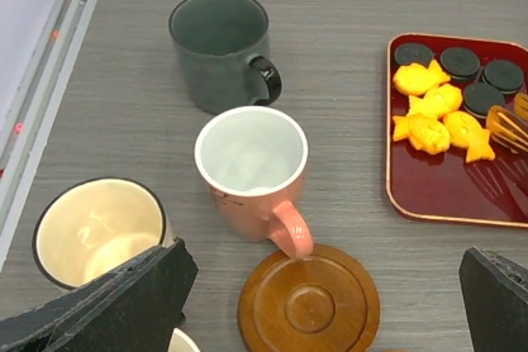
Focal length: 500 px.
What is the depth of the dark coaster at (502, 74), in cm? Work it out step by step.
True size: about 4.5 cm
Edge pixels: (486, 64), (522, 86)
Apparent size = sqrt((522 - 486)^2 + (86 - 64)^2) = 42 px
Distance from the camera = focal length * true size / apparent size = 500 * 4.5 / 42 = 53.6 cm
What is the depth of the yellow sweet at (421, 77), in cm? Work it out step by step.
True size: about 5.8 cm
Edge pixels: (394, 84), (445, 72)
Apparent size = sqrt((445 - 394)^2 + (84 - 72)^2) = 52 px
Distance from the camera = focal length * true size / apparent size = 500 * 5.8 / 52 = 55.8 cm
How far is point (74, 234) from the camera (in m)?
0.362
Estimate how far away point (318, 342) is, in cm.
37.6
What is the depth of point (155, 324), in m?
0.126
